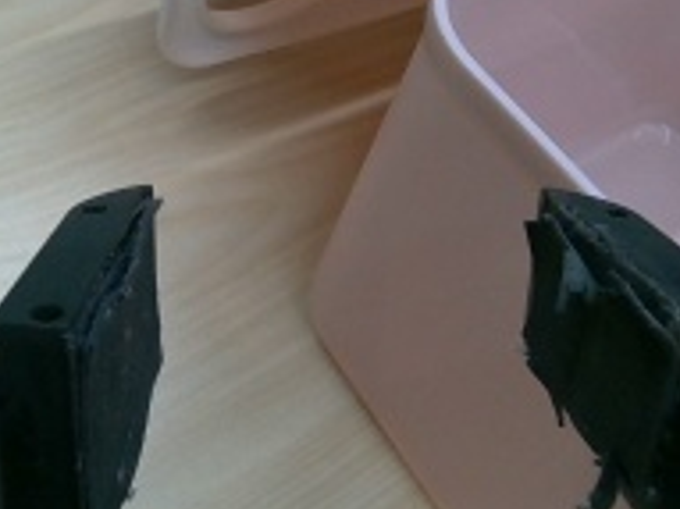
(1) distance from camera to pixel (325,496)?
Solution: 22.5 cm.
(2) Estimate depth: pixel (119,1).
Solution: 30.5 cm.
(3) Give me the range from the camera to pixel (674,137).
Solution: 34.4 cm.
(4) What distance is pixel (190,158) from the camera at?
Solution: 27.3 cm.
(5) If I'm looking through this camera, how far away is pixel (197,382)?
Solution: 23.1 cm.
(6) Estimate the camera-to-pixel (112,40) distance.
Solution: 29.2 cm.
